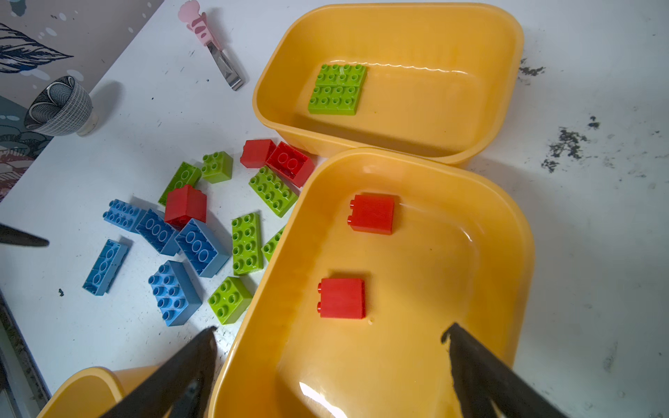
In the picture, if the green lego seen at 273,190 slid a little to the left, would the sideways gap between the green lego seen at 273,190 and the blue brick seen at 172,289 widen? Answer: no
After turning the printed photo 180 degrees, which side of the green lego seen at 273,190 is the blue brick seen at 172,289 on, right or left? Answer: right
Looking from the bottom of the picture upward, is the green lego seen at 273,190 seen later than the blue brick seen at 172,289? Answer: yes
